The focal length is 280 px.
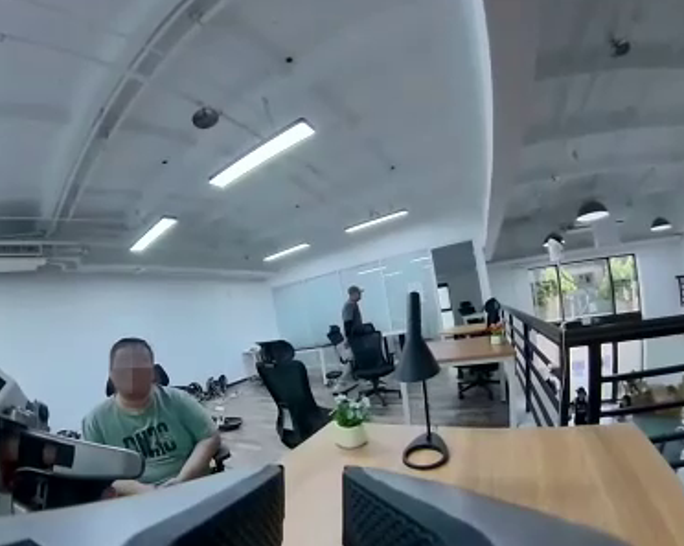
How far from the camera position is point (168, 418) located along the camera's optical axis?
0.959 metres

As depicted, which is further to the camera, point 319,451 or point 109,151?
point 109,151

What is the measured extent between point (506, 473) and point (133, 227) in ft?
19.600

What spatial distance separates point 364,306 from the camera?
594.9 centimetres

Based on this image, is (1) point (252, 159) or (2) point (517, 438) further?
(1) point (252, 159)

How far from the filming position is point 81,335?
11.509ft

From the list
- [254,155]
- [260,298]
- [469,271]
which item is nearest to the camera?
[254,155]

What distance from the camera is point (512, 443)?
2.272 ft

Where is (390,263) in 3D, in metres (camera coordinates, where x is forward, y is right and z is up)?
(5.896, 1.025, 0.206)

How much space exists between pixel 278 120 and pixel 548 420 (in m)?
3.831

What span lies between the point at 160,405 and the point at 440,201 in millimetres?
5665

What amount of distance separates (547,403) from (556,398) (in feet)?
1.147

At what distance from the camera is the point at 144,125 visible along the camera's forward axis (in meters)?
2.550

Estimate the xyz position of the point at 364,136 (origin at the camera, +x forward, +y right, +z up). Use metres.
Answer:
(3.871, 0.336, 1.921)

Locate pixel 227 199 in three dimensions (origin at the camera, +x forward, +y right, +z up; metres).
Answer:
(4.712, -1.991, 1.358)

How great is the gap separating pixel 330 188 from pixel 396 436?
4.845 meters

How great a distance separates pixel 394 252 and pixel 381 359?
2681 millimetres

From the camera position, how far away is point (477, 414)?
2464 mm

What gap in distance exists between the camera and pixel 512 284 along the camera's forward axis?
576.9cm

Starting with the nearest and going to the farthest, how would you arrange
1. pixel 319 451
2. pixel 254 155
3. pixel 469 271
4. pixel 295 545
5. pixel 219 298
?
pixel 295 545, pixel 319 451, pixel 254 155, pixel 469 271, pixel 219 298

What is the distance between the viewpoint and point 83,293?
3.783 m

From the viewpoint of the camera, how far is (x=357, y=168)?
4.682 m

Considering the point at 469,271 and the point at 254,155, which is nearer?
the point at 254,155
